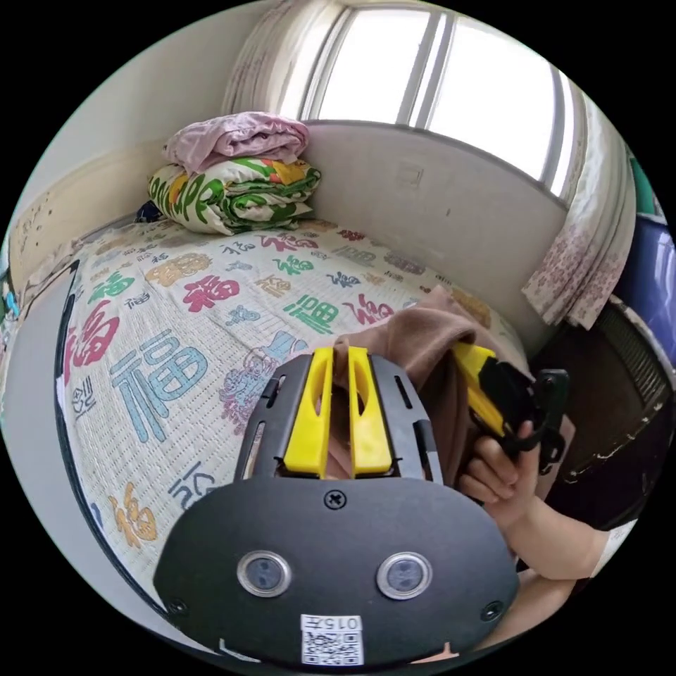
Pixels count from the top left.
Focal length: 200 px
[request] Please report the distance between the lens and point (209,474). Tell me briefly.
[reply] The estimated depth of point (209,474) from the camera is 20.2 cm.
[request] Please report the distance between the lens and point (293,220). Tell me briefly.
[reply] The estimated depth of point (293,220) from the camera is 109.8 cm.
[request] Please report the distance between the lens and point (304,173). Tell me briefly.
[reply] The estimated depth of point (304,173) from the camera is 95.5 cm.
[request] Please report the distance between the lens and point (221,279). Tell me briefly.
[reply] The estimated depth of point (221,279) from the camera is 54.0 cm.
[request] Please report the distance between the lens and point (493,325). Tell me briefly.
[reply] The estimated depth of point (493,325) from the camera is 76.8 cm.
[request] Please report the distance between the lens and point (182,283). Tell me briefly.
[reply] The estimated depth of point (182,283) from the camera is 48.7 cm.
